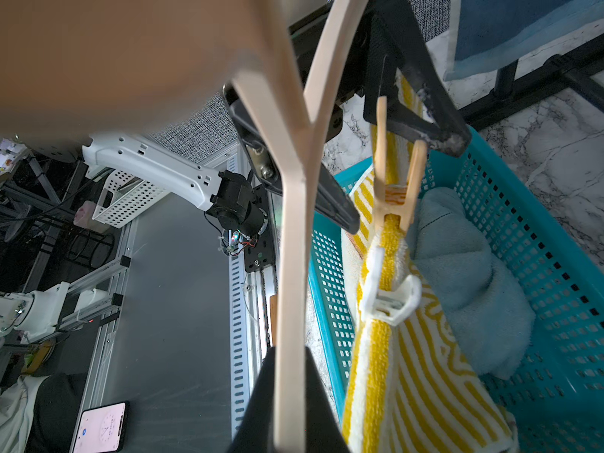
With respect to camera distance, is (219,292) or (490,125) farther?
(219,292)

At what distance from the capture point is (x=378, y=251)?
14.2cm

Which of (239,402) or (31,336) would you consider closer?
(239,402)

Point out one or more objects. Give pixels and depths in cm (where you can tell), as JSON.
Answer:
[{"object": "white clothespin", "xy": [386, 298]}, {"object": "beige clothespin", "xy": [413, 184], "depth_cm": 15.5}, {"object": "aqua towel", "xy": [464, 275], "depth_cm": 32.4}]

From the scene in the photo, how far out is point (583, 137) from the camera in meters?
0.376

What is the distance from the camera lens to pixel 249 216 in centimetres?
51.3

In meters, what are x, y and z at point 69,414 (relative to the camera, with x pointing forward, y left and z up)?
(0.639, 0.608, -0.457)

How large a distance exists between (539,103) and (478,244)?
0.270 m

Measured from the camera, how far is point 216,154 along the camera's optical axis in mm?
780

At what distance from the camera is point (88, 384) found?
0.612 meters

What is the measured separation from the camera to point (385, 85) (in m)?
0.146

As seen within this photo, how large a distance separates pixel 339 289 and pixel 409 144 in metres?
0.253

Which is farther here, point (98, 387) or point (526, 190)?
point (98, 387)

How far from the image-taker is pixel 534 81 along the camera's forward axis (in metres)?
0.400

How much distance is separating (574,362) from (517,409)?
0.072 m

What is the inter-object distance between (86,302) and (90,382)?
236 mm

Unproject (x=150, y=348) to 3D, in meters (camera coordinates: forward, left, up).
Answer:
(0.572, 0.351, -0.262)

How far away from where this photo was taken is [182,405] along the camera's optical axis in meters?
0.479
